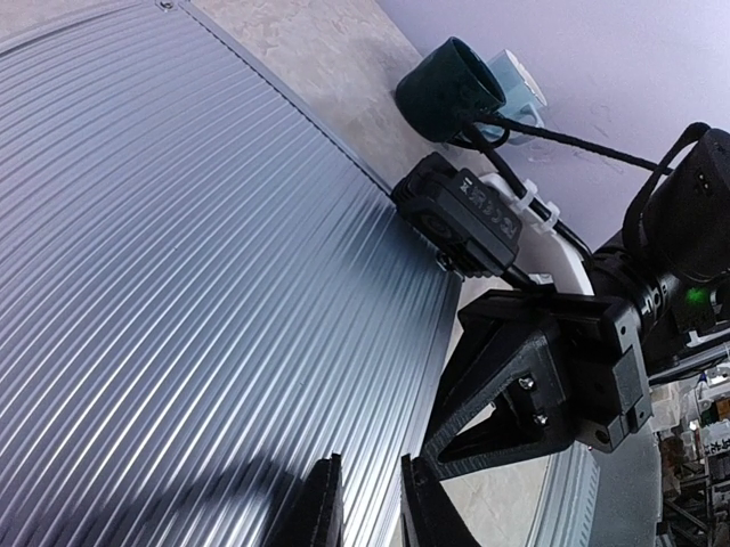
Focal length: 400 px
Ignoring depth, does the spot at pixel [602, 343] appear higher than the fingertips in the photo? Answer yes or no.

yes

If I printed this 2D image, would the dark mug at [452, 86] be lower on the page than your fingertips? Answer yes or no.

no

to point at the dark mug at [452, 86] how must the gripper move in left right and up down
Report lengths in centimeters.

right 8.2 centimeters and up 9.4 centimeters

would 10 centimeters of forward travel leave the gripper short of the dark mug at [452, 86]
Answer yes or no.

yes

